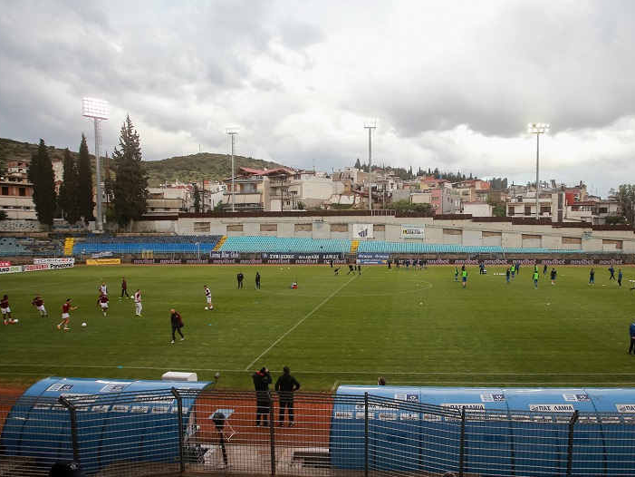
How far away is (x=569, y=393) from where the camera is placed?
24.4 feet

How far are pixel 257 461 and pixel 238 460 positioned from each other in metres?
0.32

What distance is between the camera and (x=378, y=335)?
18.7 meters

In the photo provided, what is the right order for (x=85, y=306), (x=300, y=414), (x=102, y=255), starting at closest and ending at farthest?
(x=300, y=414), (x=85, y=306), (x=102, y=255)

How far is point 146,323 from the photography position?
72.6 feet

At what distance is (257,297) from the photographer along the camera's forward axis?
29.5 m

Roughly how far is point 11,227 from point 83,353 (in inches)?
2803

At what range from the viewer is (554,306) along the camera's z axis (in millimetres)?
24344

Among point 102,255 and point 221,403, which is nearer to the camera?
point 221,403

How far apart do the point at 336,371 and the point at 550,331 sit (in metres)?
10.6

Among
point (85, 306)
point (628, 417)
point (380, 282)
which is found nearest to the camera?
point (628, 417)

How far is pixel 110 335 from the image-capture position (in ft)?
64.8

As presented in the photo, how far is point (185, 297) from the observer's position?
30.1 meters

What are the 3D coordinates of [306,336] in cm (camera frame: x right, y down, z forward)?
(-41, 416, 1872)

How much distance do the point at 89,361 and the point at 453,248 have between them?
194 feet

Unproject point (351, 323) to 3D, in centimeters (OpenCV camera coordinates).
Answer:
(167, 411, 2130)

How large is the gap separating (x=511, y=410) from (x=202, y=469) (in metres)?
4.83

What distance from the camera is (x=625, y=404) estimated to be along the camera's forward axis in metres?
7.00

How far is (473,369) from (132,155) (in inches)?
2933

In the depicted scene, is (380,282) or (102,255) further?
(102,255)

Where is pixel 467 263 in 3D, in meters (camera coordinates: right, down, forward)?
(19.55, 3.28, 56.22)

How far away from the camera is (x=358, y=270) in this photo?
46156 millimetres

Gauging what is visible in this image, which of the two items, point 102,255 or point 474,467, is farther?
point 102,255
